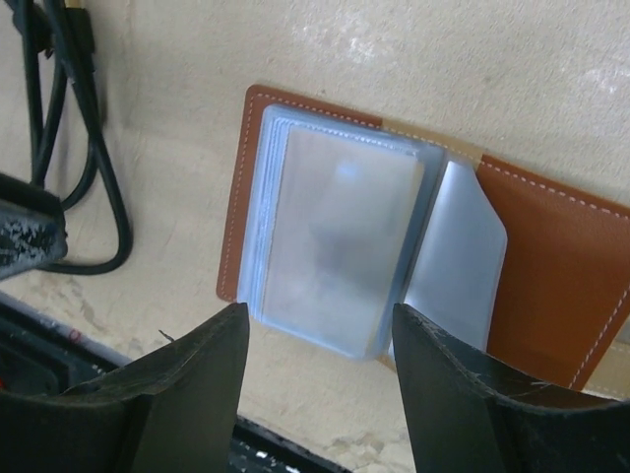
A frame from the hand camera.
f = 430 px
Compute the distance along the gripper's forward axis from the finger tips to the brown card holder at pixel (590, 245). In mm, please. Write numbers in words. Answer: Six millimetres.
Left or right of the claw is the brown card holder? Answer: Right.
